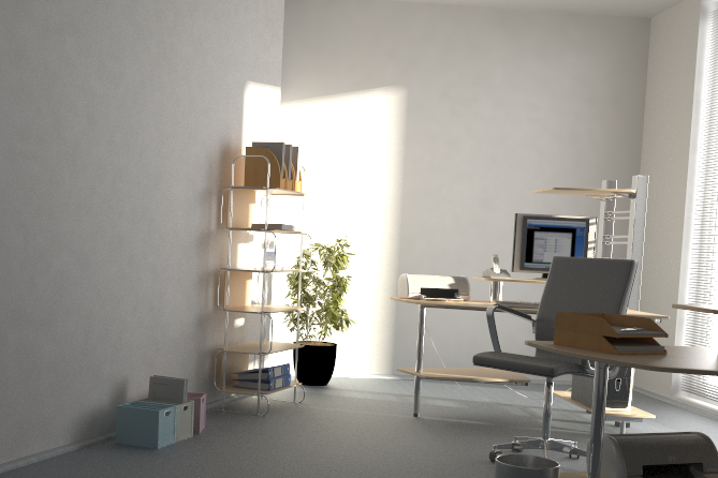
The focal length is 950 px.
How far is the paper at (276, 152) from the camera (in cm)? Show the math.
Opposite edges: (253, 141), (280, 180)
True size ~ 29.2 cm
Size in pixels = sqrt((280 - 253)**2 + (180 - 141)**2) = 47 px
Depth = focal length * true size / size in pixels = 950 * 29.2 / 47 = 590.2 cm
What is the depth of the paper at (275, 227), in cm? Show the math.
Opposite edges: (250, 226), (294, 227)
True size ~ 28.3 cm
Size in pixels = sqrt((294 - 250)**2 + (227 - 226)**2) = 44 px
Depth = focal length * true size / size in pixels = 950 * 28.3 / 44 = 611.0 cm
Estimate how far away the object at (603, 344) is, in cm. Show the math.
Opposite edges: (553, 339), (664, 347)
True size ~ 38.7 cm
Size in pixels = sqrt((664 - 553)**2 + (347 - 339)**2) = 111 px
Depth = focal length * true size / size in pixels = 950 * 38.7 / 111 = 331.2 cm
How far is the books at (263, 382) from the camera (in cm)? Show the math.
Opposite edges: (236, 380), (290, 383)
True size ~ 34.9 cm
Size in pixels = sqrt((290 - 236)**2 + (383 - 380)**2) = 54 px
Depth = focal length * true size / size in pixels = 950 * 34.9 / 54 = 614.0 cm
